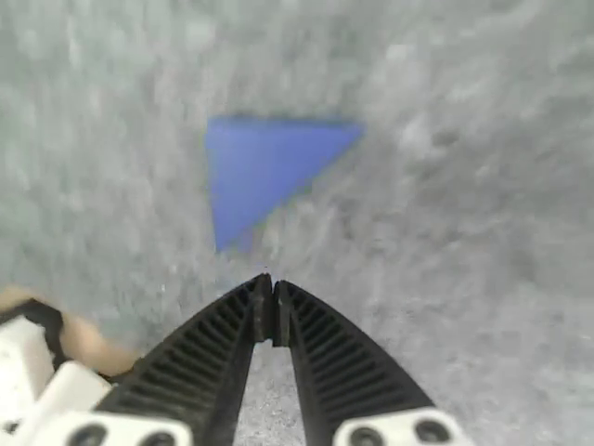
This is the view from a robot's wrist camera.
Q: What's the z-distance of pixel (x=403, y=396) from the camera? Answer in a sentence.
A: That's 83 mm.
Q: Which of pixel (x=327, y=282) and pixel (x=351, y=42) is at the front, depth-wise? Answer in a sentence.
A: Pixel (x=351, y=42) is closest.
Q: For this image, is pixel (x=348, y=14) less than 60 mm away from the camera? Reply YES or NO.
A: NO
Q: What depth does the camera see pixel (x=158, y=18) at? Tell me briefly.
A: Somewhere near 124 mm.
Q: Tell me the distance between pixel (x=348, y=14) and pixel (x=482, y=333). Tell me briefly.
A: Around 129 mm.
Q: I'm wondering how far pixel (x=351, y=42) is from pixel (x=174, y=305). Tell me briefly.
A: Looks like 116 mm.
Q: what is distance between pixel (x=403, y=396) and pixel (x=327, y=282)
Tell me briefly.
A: Just about 79 mm.
